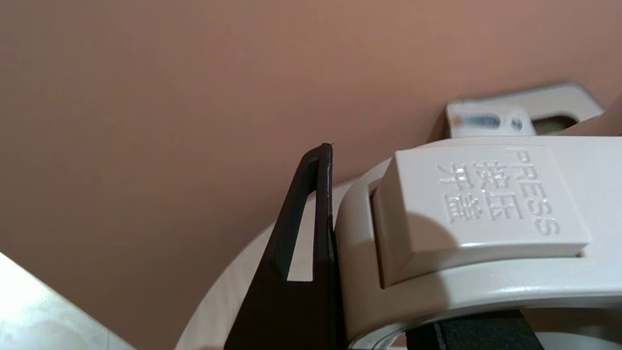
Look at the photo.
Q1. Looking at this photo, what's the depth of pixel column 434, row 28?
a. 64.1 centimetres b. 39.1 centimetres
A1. b.

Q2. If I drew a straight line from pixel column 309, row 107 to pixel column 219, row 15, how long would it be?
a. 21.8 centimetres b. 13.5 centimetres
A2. b.

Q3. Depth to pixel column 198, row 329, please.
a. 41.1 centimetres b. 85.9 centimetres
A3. a.

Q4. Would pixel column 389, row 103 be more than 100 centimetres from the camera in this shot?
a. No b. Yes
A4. a.

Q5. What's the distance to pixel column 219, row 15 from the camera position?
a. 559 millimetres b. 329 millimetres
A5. b.

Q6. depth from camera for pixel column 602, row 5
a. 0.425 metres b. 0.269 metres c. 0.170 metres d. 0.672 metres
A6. a.

